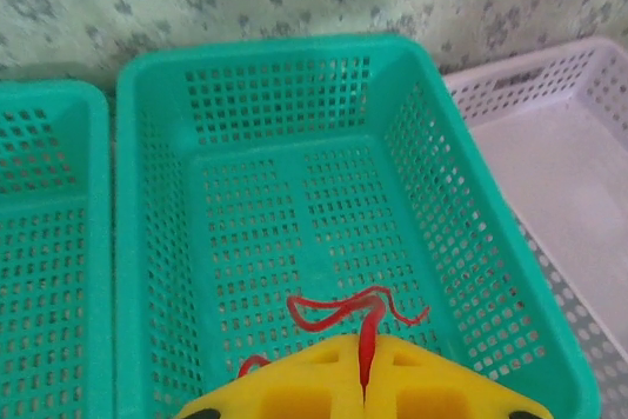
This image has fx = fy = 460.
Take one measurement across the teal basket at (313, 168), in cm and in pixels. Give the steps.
True size: about 26.3 cm
Opposite edges: (117, 257), (520, 236)
Size in the image = sqrt((520 - 117)^2 + (257 - 236)^2) = 404 px
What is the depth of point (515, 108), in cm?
53.0
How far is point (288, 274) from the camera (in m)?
0.39
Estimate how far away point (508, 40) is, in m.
0.49
